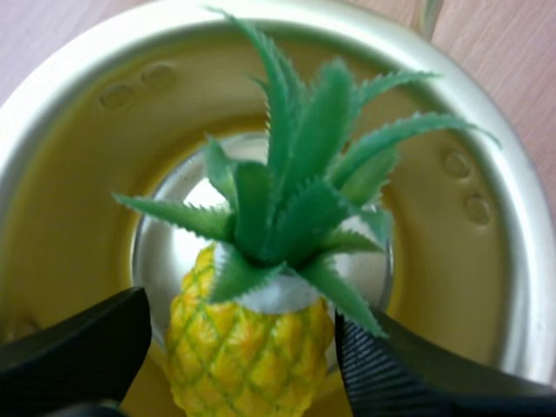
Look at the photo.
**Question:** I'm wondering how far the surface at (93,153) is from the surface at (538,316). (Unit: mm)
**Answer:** approx. 140 mm

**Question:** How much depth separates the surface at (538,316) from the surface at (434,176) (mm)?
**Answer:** approx. 30 mm

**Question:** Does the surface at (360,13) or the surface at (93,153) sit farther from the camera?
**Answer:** the surface at (93,153)

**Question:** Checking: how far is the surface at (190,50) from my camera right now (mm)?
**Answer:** approx. 101 mm

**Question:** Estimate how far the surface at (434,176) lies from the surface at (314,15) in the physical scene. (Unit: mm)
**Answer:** approx. 65 mm

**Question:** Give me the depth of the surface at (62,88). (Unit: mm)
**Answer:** approx. 90 mm

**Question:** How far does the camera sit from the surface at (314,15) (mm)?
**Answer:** approx. 89 mm

